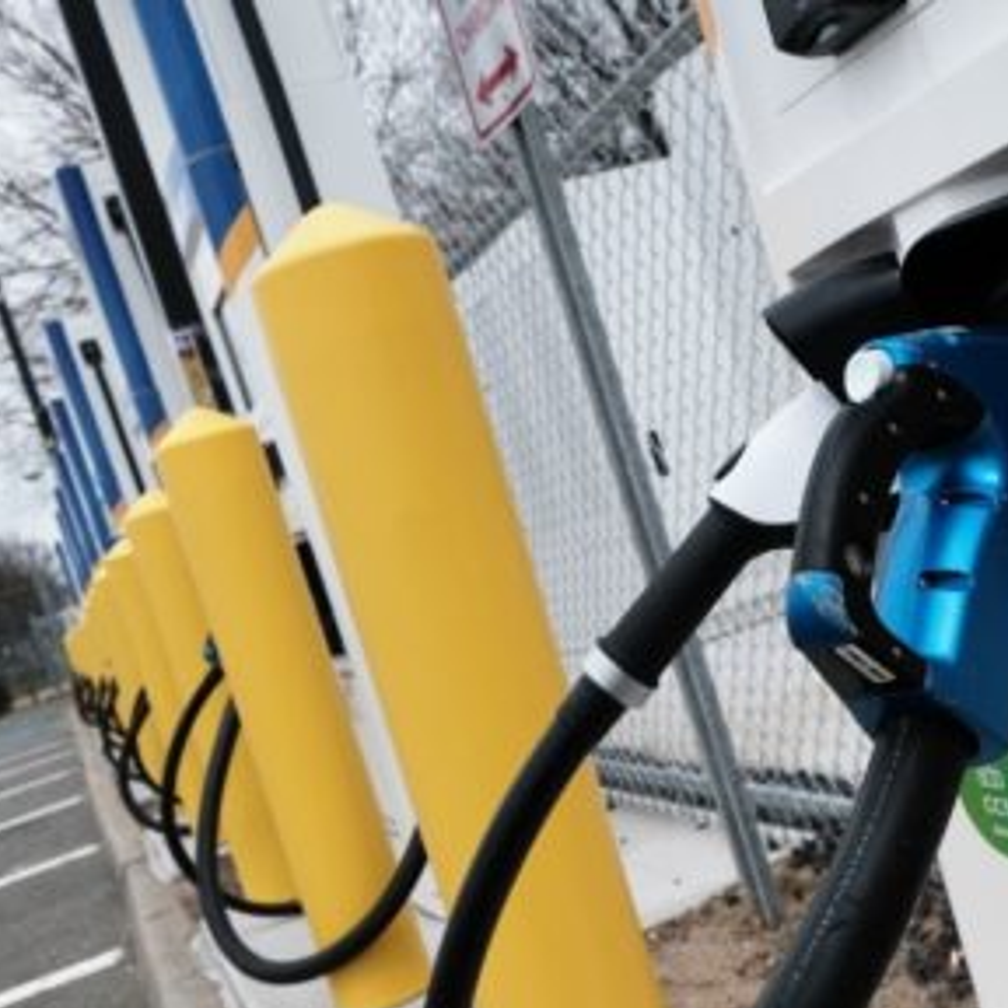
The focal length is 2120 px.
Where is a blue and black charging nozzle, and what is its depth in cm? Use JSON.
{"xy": [939, 519], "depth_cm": 104.4}
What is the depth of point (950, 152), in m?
1.088
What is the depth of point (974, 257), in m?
1.096
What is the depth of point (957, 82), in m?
1.075
